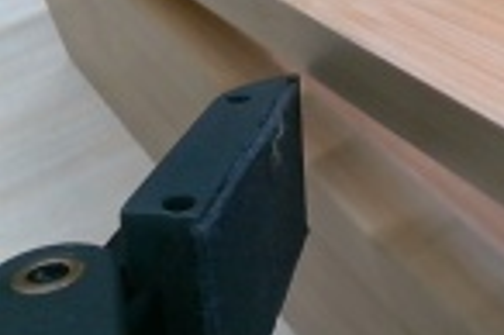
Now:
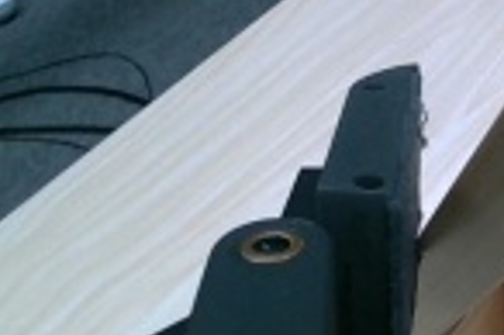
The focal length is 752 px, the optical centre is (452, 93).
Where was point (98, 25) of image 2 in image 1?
out of view
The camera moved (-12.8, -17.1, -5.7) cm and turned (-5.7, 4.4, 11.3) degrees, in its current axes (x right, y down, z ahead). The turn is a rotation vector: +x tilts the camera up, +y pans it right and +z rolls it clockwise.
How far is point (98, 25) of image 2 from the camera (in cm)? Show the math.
Same point in image 1: out of view, so can't triangulate
Depth by eye ~ 155.4 cm
